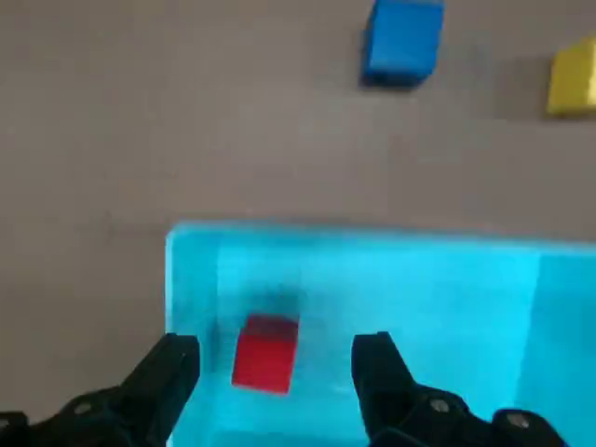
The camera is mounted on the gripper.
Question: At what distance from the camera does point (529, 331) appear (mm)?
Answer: 336

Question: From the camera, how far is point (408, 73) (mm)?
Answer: 265

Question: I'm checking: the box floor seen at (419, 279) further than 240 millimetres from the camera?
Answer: yep

